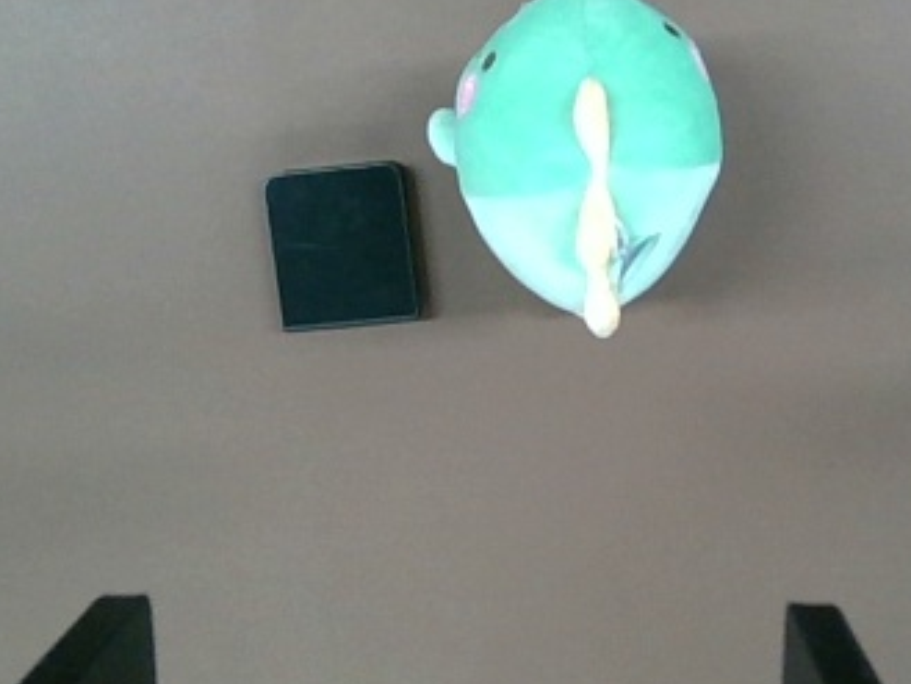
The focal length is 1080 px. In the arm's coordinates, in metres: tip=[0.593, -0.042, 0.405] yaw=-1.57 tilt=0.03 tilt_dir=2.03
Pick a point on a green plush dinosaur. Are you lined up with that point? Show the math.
Green plush dinosaur: at (577, 137)
Where the gripper would land: (539, 254)
Error right in the picture: about 0.018 m
Error up in the picture: about 0.068 m
Picture right, in the arm's axes = (cos(yaw), sin(yaw)) = (cos(-1.57), sin(-1.57)) = (0.001, -1.000)
Picture up, in the arm's axes = (-sin(yaw), cos(yaw)) = (1.000, 0.001)
Move = error right * picture right + error up * picture up = 0.018 * (0.001, -1.000) + 0.068 * (1.000, 0.001) = (0.068, -0.018) m
New position = tip + move = (0.593, -0.042) + (0.068, -0.018) = (0.661, -0.060) m
Length of the move = sqrt(0.068^2 + (-0.018)^2) = 0.070 m
Lined up (within 0.02 m)? 0.070 >= 0.02, so no
